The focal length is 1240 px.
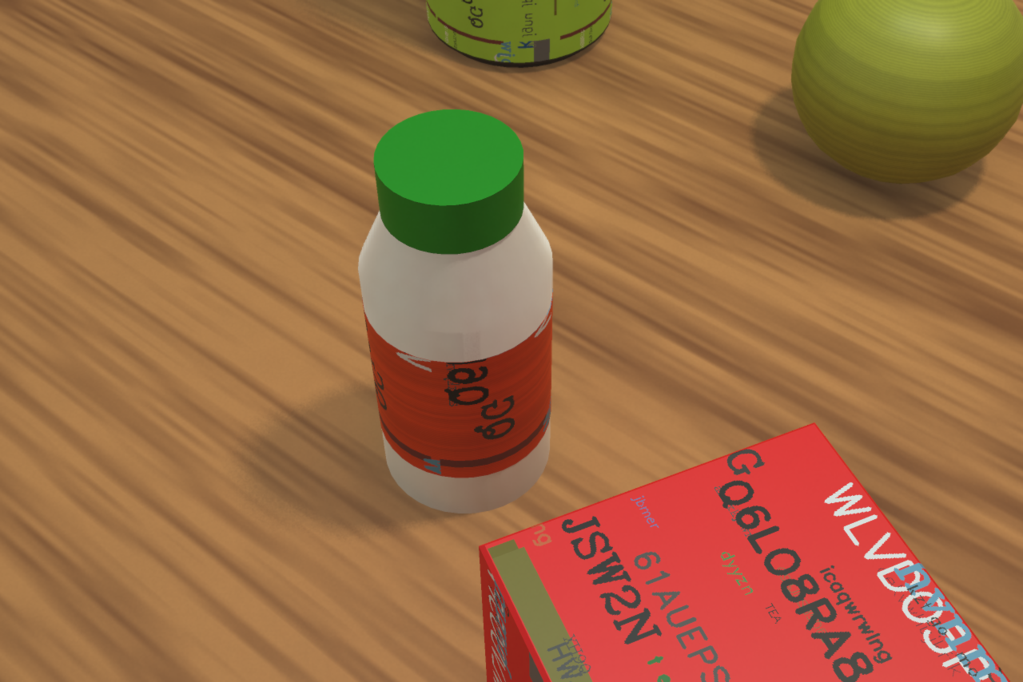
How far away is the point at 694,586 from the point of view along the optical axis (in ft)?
0.657

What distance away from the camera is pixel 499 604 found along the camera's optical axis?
0.206 meters

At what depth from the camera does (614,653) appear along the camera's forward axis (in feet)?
0.632

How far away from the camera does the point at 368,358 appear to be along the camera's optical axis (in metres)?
0.338

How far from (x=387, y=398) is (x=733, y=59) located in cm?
21.1

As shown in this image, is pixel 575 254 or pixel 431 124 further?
pixel 575 254

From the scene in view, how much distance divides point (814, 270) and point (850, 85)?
0.053 meters

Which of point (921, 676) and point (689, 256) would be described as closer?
point (921, 676)

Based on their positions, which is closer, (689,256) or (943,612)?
(943,612)

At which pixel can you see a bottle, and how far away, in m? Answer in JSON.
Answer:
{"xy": [458, 313], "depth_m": 0.253}

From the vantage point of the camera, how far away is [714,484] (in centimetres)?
21.4

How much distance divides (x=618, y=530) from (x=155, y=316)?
7.43 inches

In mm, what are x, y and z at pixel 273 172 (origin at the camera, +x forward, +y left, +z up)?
(391, 75, 53)

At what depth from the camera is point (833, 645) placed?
0.193 metres

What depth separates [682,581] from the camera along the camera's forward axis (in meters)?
0.201

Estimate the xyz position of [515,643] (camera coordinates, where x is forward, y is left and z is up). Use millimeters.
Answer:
(203, -1, -50)

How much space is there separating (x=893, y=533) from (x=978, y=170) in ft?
0.708

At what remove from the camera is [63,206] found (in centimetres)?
38.1
